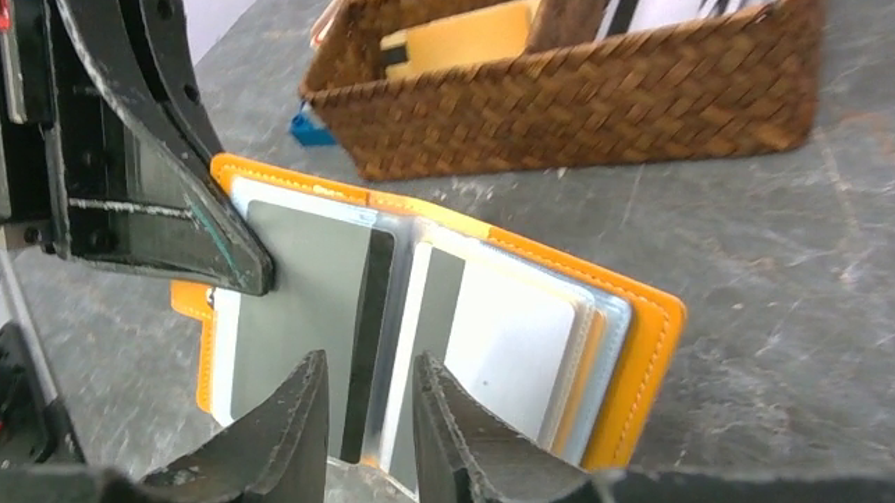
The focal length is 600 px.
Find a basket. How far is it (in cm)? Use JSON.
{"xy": [698, 89], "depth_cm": 25.8}
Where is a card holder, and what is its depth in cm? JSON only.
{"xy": [628, 333], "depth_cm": 15.2}
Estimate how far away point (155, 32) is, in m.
0.217
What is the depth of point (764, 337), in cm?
23.7
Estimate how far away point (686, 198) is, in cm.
28.6
